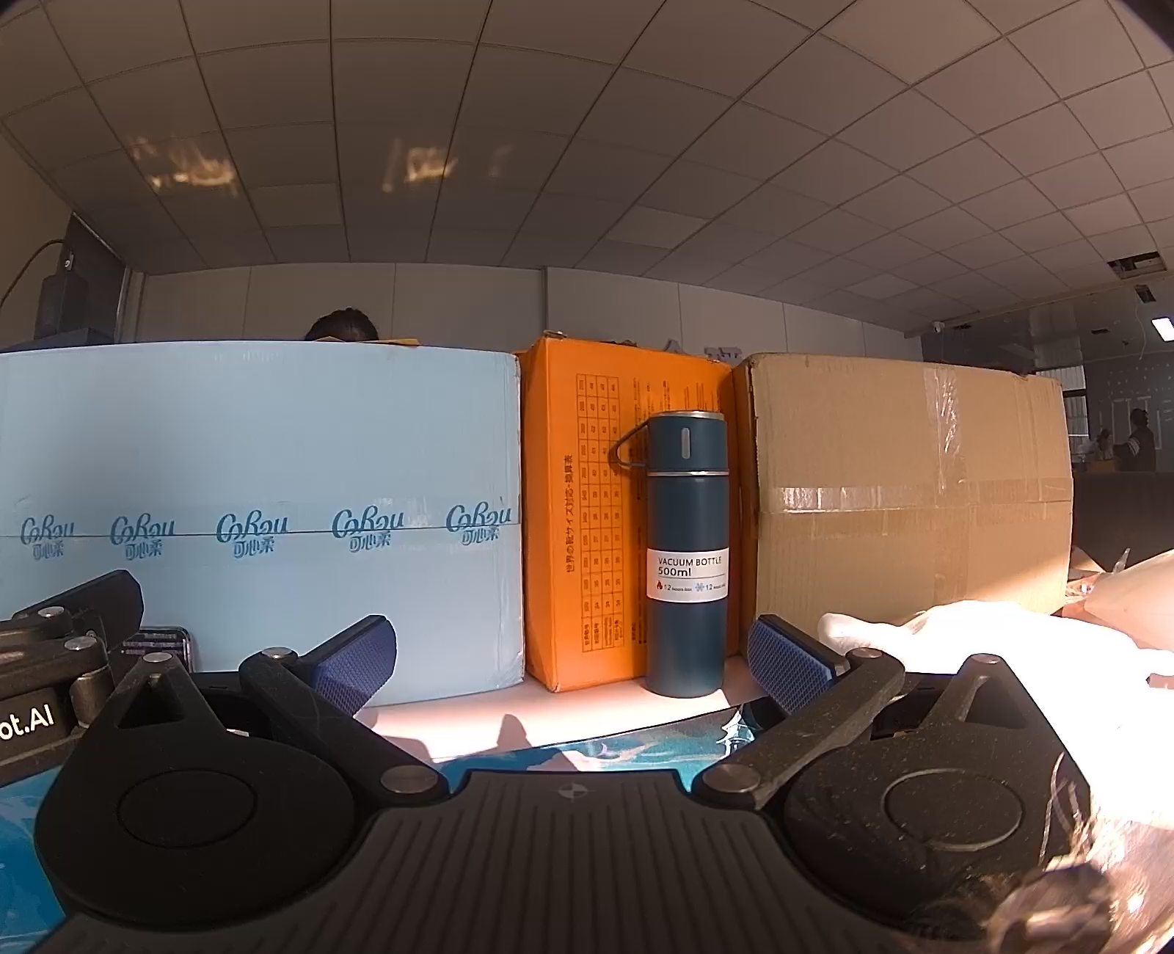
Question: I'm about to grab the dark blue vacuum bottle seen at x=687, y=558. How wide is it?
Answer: Somewhere near 6.3 cm.

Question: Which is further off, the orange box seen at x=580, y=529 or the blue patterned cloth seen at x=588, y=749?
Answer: I think the orange box.

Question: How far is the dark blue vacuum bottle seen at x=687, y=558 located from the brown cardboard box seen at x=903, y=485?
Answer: Around 22.4 cm, point to point.

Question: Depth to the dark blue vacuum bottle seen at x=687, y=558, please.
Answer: Around 39.3 cm.

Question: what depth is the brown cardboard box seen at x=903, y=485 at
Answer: Roughly 42.8 cm.

